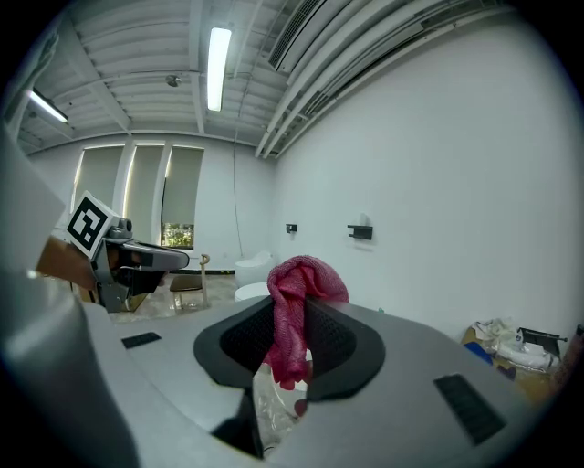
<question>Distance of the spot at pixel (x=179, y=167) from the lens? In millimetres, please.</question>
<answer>2130 mm from the camera.</answer>
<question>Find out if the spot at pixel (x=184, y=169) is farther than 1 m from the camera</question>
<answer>yes</answer>
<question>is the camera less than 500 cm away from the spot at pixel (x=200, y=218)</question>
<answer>yes</answer>
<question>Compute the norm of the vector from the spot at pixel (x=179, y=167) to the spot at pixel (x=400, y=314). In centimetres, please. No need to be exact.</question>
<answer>372 cm</answer>
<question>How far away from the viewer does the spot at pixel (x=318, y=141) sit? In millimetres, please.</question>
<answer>About 1510 mm.</answer>
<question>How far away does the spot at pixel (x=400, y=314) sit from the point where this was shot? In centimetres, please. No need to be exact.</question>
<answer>Somewhere near 64 cm.</answer>
